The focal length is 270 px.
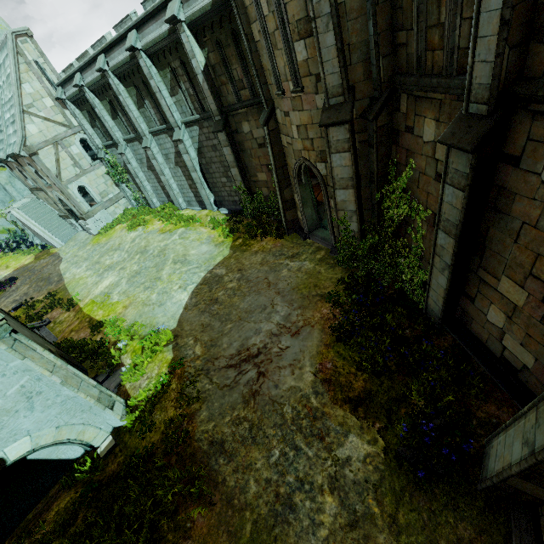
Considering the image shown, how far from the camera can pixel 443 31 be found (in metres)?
5.29

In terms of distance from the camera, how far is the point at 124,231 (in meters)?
21.8

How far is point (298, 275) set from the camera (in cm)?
1162

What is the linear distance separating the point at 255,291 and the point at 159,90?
491 inches

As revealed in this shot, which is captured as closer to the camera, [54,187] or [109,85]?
[109,85]

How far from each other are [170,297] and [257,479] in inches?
339

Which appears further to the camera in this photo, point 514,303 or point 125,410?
point 125,410

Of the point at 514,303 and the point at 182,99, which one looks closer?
the point at 514,303

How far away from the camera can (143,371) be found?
31.9 feet

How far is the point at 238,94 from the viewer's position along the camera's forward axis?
13.0 metres

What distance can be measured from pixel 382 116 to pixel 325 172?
8.69 ft

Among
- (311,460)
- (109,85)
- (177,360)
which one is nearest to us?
(311,460)

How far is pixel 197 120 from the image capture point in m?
15.3

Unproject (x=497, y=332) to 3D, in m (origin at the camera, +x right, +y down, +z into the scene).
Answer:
(5.29, 1.42, 6.38)

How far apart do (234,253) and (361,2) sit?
10.5 m

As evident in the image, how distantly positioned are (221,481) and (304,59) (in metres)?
11.7

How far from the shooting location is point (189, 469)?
689 centimetres

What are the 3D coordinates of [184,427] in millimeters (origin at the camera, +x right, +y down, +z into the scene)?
(-2509, 4449, 7758)

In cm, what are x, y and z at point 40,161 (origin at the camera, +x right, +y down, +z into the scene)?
(-1726, -826, 2027)

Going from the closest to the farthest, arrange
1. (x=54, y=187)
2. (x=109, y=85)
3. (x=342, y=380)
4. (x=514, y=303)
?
(x=514, y=303), (x=342, y=380), (x=109, y=85), (x=54, y=187)

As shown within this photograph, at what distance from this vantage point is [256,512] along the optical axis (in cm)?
618

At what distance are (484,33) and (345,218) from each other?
5915 mm

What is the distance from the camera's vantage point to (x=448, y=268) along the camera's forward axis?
6605mm
